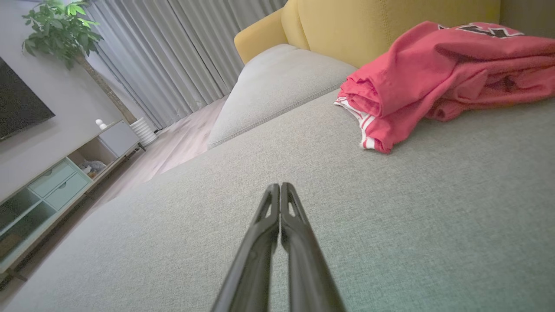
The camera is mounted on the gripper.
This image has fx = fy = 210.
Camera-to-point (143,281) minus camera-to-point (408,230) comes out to 79 mm.
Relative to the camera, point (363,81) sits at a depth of 243 mm.
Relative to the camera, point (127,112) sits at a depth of 3000 mm.
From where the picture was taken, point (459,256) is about 133 mm away.
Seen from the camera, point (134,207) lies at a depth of 406 mm.
